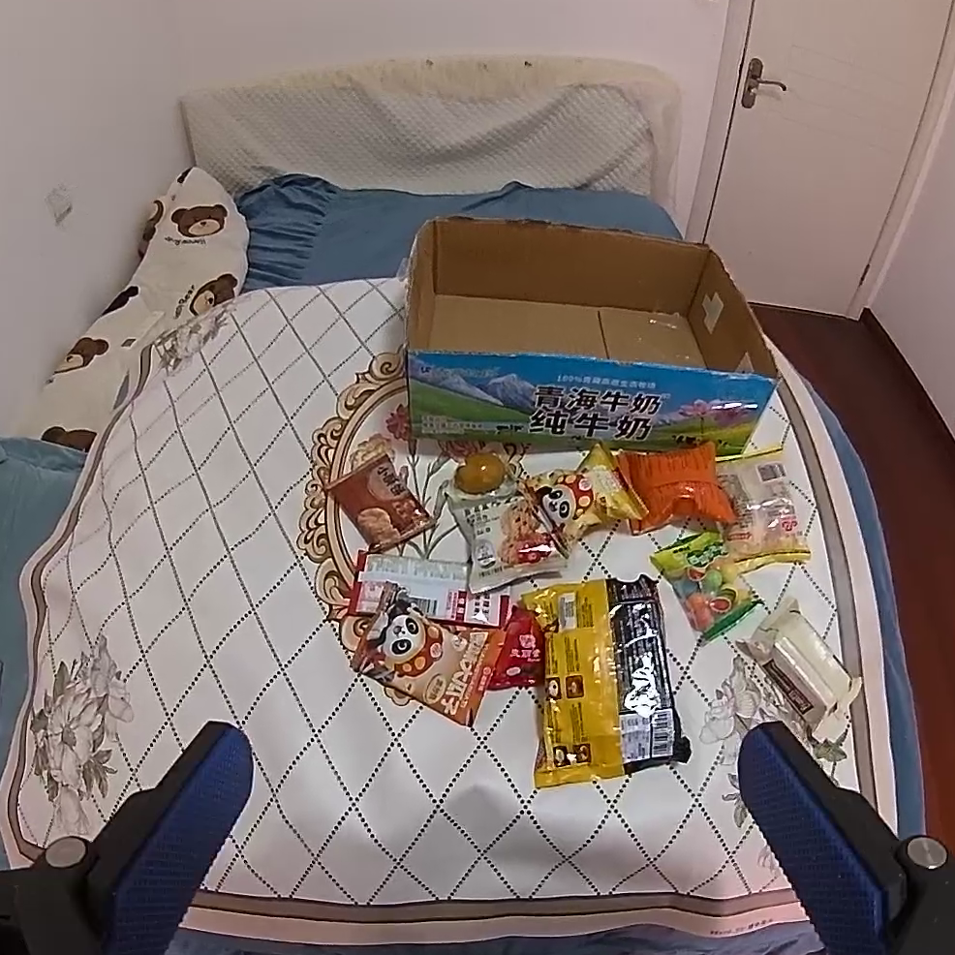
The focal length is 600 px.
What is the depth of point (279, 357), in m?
0.60
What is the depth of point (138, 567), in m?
0.49
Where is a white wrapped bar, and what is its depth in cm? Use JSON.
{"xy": [798, 667], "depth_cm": 44.8}
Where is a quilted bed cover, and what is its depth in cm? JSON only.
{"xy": [177, 592], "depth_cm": 47.8}
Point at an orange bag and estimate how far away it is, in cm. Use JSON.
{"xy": [678, 485], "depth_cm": 50.6}
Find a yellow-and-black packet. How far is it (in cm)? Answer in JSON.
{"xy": [599, 684], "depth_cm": 43.5}
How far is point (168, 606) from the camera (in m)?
0.47
